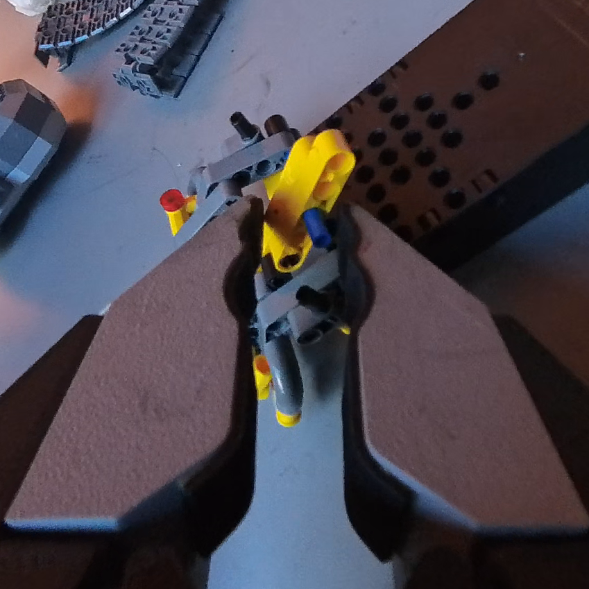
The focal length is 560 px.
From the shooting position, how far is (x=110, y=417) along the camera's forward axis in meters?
0.08

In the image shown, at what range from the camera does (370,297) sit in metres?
0.10

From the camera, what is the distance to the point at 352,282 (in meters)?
0.11

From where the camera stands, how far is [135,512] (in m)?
0.07

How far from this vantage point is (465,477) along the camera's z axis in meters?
0.07

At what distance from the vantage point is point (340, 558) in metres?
0.15

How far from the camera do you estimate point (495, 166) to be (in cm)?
13.4

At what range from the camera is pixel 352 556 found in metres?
0.15

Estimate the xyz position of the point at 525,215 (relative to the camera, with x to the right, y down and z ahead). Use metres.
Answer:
(0.061, -0.021, 0.145)

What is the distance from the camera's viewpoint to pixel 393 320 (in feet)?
0.31

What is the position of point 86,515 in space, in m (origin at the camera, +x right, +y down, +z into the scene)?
(-0.024, 0.025, 0.067)
